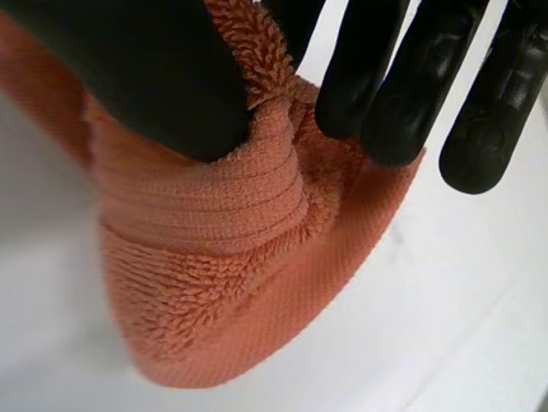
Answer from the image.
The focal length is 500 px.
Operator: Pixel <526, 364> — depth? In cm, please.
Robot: 47.7 centimetres
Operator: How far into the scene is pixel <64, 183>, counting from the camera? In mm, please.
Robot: 225 millimetres
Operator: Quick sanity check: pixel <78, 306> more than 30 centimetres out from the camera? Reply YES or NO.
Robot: NO
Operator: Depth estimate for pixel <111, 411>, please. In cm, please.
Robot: 22.7 centimetres
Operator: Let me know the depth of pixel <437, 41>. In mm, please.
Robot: 120 millimetres
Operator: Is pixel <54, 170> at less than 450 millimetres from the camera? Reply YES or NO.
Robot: YES
